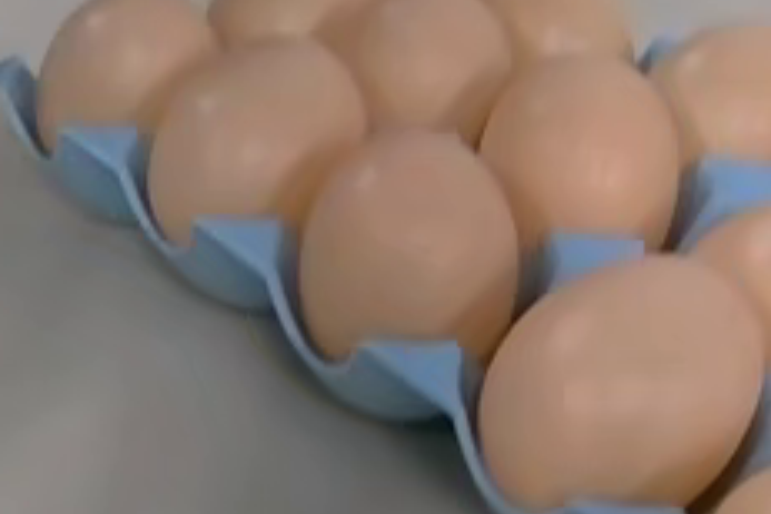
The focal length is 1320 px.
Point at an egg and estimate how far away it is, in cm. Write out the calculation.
Position in the image: (622, 385)
Edge pixels: (484, 385), (761, 378)
Apparent size = √((761 - 484)² + (385 - 378)²) = 277 px
Real size ≈ 4.6 cm
Distance = focal length · real size / apparent size = 1320 · 4.6 / 277 = 21.9 cm
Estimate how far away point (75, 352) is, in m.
0.28
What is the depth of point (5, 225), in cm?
30.9
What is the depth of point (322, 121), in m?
0.27
